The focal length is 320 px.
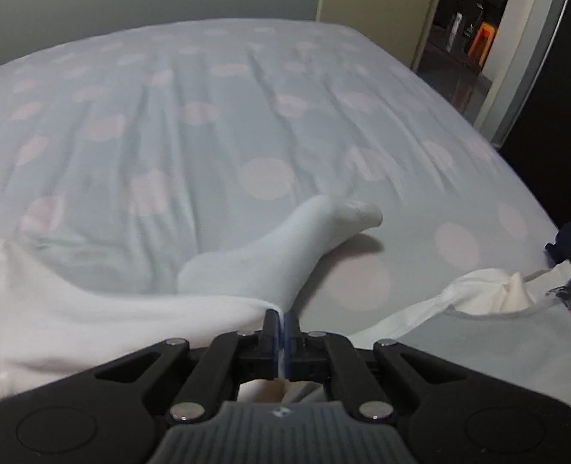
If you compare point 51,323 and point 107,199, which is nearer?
point 51,323

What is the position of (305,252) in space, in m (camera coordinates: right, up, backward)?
(0.018, -0.018, -0.283)

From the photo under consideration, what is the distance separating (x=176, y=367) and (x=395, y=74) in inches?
32.49

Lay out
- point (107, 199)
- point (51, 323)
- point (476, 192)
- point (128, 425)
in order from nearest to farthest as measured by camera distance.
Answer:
point (128, 425)
point (51, 323)
point (107, 199)
point (476, 192)

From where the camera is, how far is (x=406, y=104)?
1.936 feet

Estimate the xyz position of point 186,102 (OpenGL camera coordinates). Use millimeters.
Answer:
(-165, 219, -491)

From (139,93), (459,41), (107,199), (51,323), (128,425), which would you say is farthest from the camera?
(459,41)

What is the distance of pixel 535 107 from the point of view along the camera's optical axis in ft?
3.54

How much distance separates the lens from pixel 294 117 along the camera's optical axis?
1.598 ft

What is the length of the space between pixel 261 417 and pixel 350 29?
1212mm

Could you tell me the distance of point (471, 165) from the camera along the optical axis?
48.6cm

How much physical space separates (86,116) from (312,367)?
0.56 m

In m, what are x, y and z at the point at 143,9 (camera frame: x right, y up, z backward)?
(-0.723, 1.158, -1.237)

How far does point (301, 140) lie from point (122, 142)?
0.26 meters

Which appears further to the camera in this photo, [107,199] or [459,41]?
[459,41]

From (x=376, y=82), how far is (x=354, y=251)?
485mm

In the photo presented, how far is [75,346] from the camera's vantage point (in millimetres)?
224

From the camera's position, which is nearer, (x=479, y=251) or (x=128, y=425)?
(x=128, y=425)

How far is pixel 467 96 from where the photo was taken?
2.05 metres

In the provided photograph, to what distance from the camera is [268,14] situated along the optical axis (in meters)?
1.43

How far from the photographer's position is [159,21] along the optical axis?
51.71 inches

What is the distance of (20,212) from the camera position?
0.31 meters

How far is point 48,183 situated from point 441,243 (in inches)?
20.63
